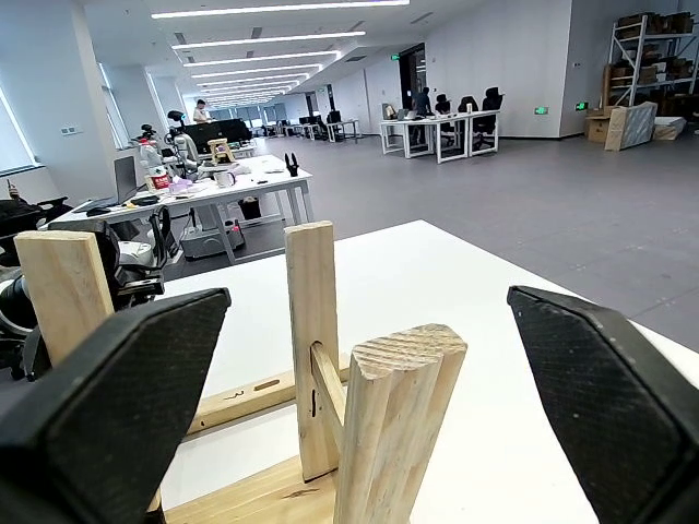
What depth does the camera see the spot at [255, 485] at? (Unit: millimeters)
Approximately 299 mm.
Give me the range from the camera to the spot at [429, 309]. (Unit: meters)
Estimated at 0.56 m.
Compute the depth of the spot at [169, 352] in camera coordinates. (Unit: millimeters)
It's 71 mm away.
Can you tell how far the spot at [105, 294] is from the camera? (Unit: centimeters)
20 cm, roughly.
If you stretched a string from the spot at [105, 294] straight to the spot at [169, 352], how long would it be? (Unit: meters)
My estimate is 0.18 m.
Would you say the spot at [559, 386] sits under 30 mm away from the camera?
No
